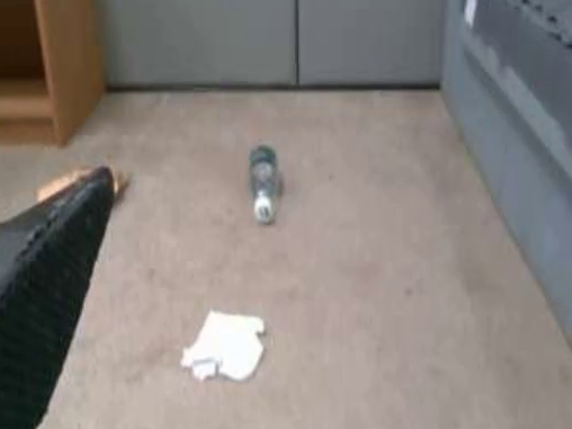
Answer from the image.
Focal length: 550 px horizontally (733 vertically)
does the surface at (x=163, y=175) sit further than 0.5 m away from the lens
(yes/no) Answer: Yes
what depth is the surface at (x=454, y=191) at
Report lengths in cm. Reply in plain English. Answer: Along the camera's viewing axis, the surface at (x=454, y=191) is 106.0 cm out.
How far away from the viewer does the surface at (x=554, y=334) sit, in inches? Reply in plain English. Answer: The distance from the camera to the surface at (x=554, y=334) is 29.8 in.
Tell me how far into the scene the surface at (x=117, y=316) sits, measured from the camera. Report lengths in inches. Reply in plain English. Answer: The surface at (x=117, y=316) appears at a camera distance of 32.9 in.
